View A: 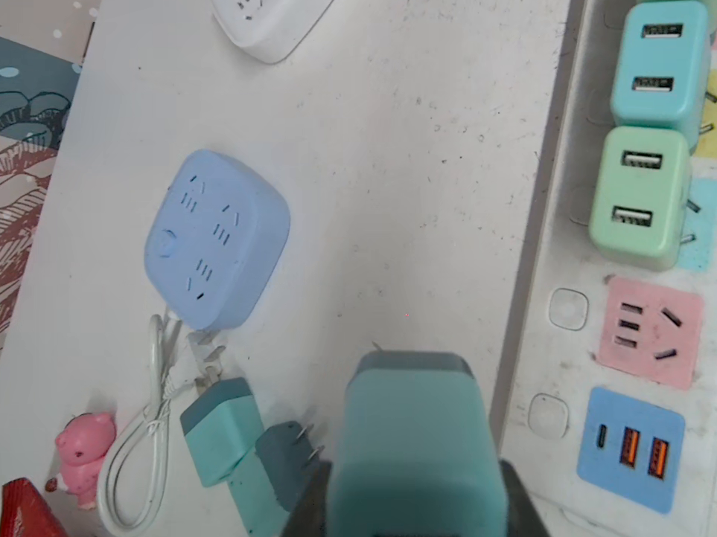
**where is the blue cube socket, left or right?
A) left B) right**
B

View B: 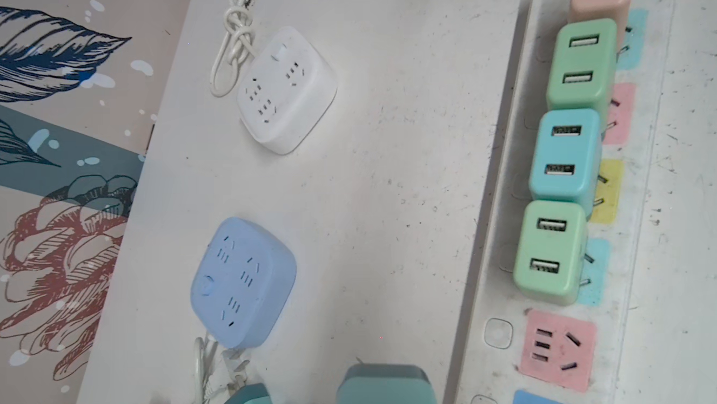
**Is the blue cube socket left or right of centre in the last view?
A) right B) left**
A

